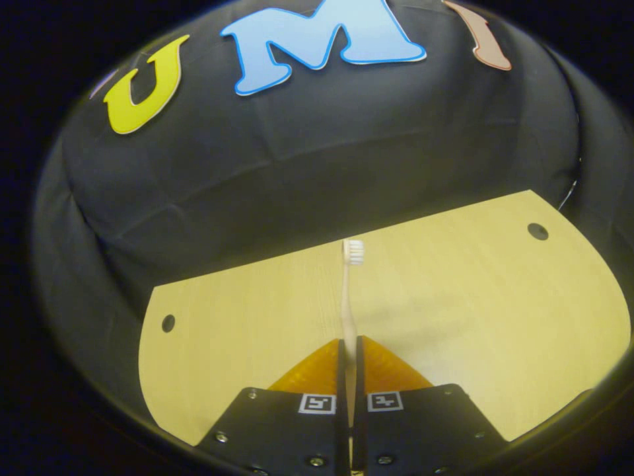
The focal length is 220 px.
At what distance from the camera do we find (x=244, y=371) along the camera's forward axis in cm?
24.3

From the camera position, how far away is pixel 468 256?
0.289 metres

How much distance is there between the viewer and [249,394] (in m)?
0.064

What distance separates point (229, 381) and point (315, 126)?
1.626 feet

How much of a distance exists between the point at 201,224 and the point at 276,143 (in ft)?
0.989

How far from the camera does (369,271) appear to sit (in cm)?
33.5

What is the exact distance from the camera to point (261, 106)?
334 mm

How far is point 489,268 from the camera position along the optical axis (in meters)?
0.258

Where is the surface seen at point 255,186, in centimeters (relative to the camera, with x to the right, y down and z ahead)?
(-13.3, -12.6, 44.4)

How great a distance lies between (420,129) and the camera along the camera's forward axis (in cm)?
33.8

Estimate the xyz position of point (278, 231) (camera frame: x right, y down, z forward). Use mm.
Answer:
(-92, -20, 513)

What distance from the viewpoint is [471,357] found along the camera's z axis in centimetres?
17.4

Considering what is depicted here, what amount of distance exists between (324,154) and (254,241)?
29.3cm

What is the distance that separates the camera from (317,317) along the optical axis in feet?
0.963

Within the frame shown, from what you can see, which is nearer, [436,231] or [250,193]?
[436,231]

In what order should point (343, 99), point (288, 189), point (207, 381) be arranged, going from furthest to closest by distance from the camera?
point (288, 189) → point (343, 99) → point (207, 381)

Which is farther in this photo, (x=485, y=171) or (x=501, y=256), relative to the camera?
(x=485, y=171)

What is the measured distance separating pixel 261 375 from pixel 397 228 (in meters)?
0.366

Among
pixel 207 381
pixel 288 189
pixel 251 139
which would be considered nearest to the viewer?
pixel 207 381

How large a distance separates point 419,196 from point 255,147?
36.5 centimetres

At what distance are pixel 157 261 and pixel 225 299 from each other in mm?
449

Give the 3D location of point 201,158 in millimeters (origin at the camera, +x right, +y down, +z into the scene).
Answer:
(-259, -203, 403)

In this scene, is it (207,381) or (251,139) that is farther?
(251,139)
